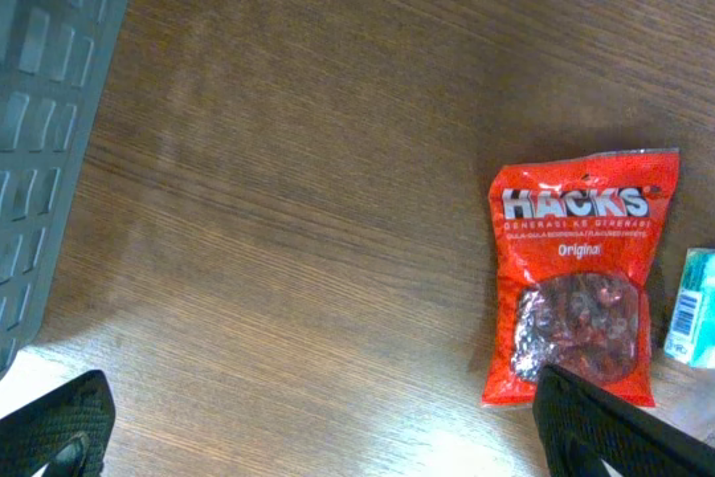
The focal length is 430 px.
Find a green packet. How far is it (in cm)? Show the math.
Pixel: (710, 326)
Edge pixels: (707, 249), (707, 367)
Size in the image = 367 − 249 = 118 px
Physical size ≈ 7.5 cm
Depth = focal length × physical size / size in the image = 430 × 7.5 / 118 = 27.3 cm
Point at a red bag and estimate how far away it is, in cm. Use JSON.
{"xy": [577, 210], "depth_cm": 25.9}
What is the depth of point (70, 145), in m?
0.250
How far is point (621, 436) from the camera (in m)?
0.069
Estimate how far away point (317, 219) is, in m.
0.292
